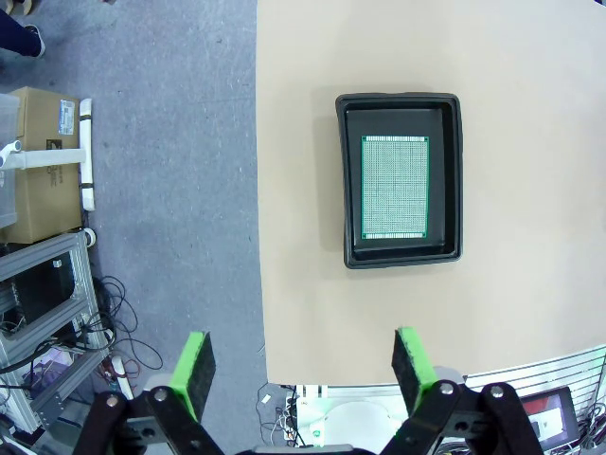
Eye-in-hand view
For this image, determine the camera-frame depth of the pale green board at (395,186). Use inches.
15

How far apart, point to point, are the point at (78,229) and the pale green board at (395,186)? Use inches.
58

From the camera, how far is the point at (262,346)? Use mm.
1429

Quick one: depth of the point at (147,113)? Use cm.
123

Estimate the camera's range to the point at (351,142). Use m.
0.37

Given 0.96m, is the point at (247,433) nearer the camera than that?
No.

